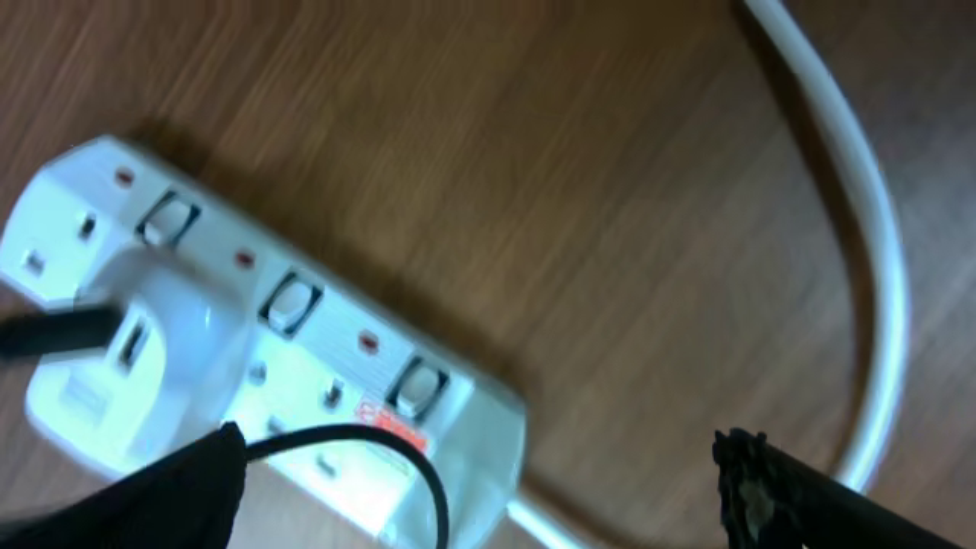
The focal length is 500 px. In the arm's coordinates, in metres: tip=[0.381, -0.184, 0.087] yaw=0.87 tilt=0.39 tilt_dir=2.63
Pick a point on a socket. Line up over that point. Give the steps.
Socket: pixel (290, 330)
Going straight down, the gripper lands at: (503, 352)
Error right in the picture ≈ -0.074 m
Error up in the picture ≈ 0.011 m
Picture right, in the arm's axes = (cos(yaw), sin(yaw)) = (cos(0.87), sin(0.87)) = (0.645, 0.764)
Picture up, in the arm's axes = (-sin(yaw), cos(yaw)) = (-0.764, 0.645)
Move = error right × picture right + error up × picture up = -0.074 × (0.645, 0.764) + 0.011 × (-0.764, 0.645) = (-0.056, -0.049) m
New position = tip + move = (0.381, -0.184) + (-0.056, -0.049) = (0.325, -0.233) m
Length of the move = √((-0.056)² + (-0.049)²) = 0.074 m
Lined up to begin with (within 0.02 m)? 0.074 ≥ 0.02, so no
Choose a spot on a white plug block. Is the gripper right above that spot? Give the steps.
White plug block: pixel (116, 343)
Going straight down, the gripper lands at: (503, 352)
Error right in the picture ≈ -0.109 m
Error up in the picture ≈ 0.011 m
Picture right, in the arm's axes = (cos(yaw), sin(yaw)) = (cos(0.87), sin(0.87)) = (0.645, 0.764)
Picture up, in the arm's axes = (-sin(yaw), cos(yaw)) = (-0.764, 0.645)
Move = error right × picture right + error up × picture up = -0.109 × (0.645, 0.764) + 0.011 × (-0.764, 0.645) = (-0.079, -0.076) m
New position = tip + move = (0.381, -0.184) + (-0.079, -0.076) = (0.302, -0.260) m
Length of the move = √((-0.079)² + (-0.076)²) = 0.110 m
Lined up (within 0.02 m)? 0.110 ≥ 0.02, so no
